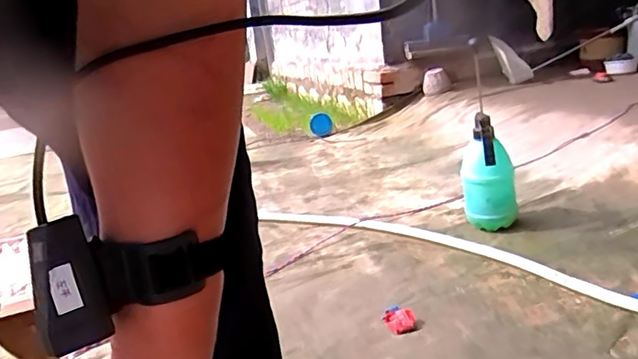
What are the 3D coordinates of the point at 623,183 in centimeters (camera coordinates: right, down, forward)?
(77.7, 1.0, 128.8)

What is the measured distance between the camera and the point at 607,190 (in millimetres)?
1274

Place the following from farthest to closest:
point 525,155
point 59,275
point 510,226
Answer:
1. point 525,155
2. point 510,226
3. point 59,275

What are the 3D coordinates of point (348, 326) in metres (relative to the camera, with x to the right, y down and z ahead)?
(0.056, 0.272, 0.971)

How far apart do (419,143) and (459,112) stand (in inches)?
10.16

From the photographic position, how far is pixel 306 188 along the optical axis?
189.8 cm

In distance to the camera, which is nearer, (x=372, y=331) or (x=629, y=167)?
(x=372, y=331)

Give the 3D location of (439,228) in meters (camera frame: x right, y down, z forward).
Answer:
(0.313, 0.127, 1.332)

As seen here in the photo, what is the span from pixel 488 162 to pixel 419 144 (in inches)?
40.54

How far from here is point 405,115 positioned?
2.62 m

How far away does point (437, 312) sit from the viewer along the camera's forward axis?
0.93 m

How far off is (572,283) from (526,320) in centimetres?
12.8

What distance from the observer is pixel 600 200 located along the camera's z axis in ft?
4.08

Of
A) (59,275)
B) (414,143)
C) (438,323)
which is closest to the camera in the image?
(59,275)

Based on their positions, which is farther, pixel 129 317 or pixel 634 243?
pixel 634 243

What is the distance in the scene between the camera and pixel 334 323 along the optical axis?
99.6 centimetres

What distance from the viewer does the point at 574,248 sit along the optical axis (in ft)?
3.51

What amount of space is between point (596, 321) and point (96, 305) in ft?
2.67

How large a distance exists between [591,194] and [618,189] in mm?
64

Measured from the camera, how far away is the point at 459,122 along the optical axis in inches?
88.51

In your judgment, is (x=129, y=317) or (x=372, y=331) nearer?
(x=129, y=317)

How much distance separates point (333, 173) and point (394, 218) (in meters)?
0.62

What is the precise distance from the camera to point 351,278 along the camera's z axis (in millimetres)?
1147
